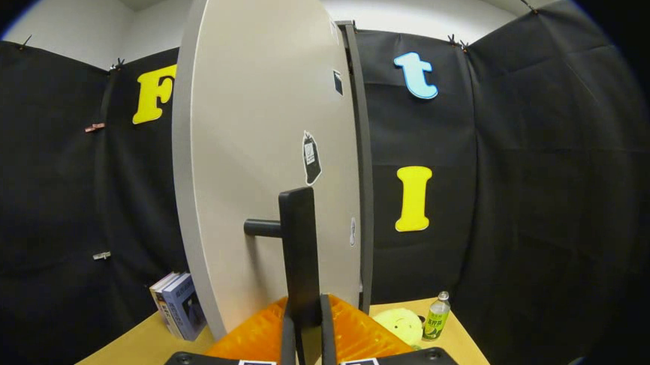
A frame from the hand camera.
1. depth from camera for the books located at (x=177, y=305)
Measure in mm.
531 mm
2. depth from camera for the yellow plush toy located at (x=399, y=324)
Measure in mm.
577 mm
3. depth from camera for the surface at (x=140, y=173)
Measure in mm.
809 mm
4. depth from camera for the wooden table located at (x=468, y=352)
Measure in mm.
439 mm
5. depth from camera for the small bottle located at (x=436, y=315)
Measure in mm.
543 mm
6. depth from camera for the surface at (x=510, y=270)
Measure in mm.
685 mm
